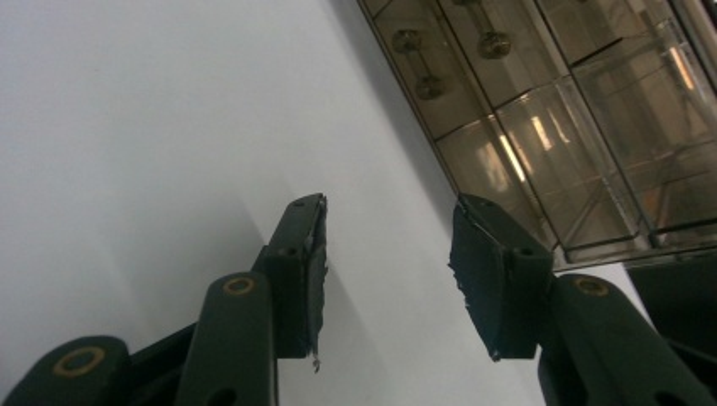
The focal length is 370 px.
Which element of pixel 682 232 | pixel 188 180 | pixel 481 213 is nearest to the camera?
pixel 481 213

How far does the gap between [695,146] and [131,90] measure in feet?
0.62

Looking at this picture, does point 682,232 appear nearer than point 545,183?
Yes

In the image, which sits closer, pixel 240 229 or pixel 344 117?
pixel 240 229

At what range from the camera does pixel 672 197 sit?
137mm

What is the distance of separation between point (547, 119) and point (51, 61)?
174 millimetres

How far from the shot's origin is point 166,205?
11.0 cm

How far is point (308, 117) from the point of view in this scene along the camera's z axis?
0.15 metres

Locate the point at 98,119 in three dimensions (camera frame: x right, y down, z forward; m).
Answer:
(-0.075, -0.024, 0.105)

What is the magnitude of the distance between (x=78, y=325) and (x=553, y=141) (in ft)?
0.58

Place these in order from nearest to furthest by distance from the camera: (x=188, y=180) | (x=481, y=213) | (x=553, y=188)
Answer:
(x=481, y=213) < (x=188, y=180) < (x=553, y=188)

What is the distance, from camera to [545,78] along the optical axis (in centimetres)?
15.0

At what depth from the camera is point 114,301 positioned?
0.10 metres

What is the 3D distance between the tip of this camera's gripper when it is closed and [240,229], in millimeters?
49

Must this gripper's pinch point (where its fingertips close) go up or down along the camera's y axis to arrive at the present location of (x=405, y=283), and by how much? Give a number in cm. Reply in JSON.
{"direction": "down", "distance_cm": 2.8}

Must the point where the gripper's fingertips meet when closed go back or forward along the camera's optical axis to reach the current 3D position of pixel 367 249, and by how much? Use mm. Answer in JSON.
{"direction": "forward", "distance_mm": 39}

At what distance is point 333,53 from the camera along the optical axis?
0.17m

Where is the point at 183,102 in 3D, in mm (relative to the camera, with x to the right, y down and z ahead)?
(-58, -33, 121)

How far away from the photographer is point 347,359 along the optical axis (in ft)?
0.43

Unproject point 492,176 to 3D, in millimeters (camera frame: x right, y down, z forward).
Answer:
(66, -13, 178)

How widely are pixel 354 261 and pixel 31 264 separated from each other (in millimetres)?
97

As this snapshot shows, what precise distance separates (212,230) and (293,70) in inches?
3.02

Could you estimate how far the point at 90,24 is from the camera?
0.11m

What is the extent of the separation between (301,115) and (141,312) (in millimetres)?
90

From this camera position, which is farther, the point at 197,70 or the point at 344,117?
the point at 344,117

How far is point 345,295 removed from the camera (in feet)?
0.46

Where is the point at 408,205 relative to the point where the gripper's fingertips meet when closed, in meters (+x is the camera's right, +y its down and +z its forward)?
(0.015, -0.005, 0.060)
